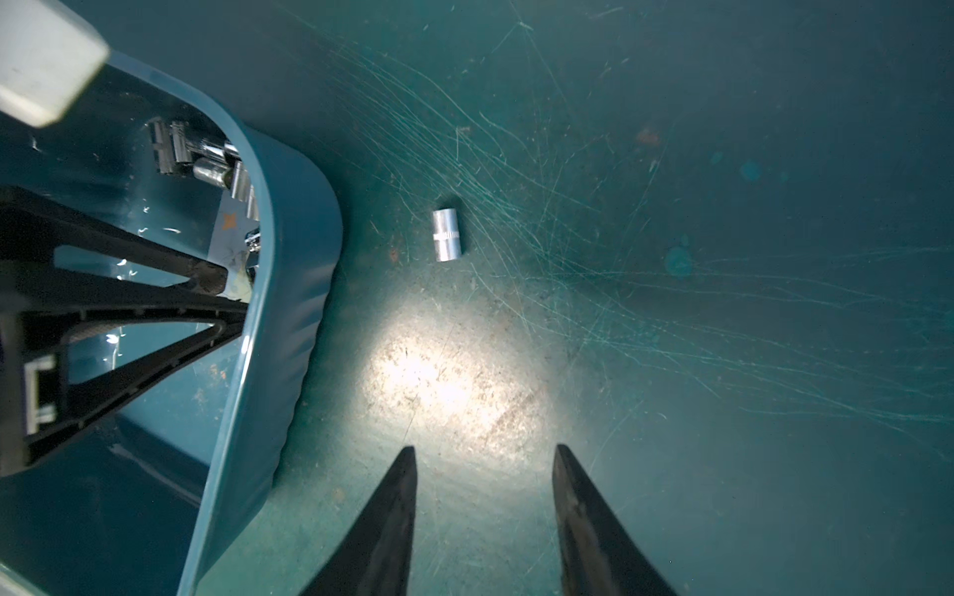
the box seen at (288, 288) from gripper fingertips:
10.0 cm
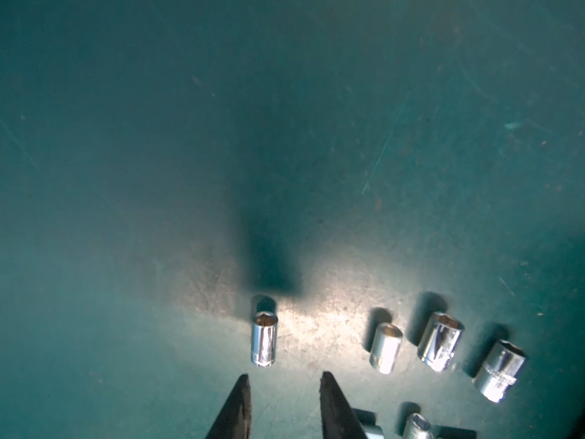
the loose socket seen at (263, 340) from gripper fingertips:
1.5 cm
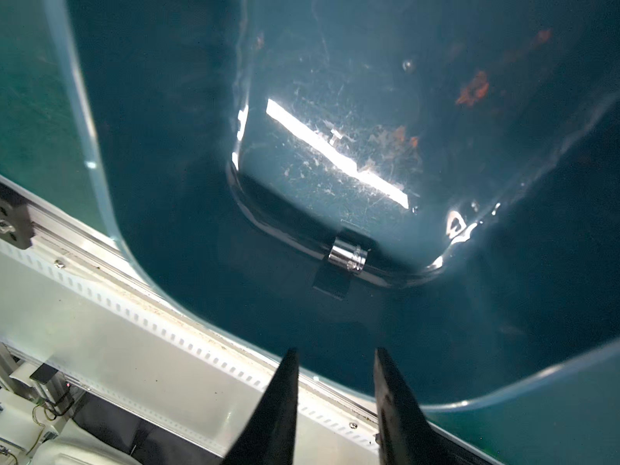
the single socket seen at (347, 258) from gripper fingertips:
6.5 cm
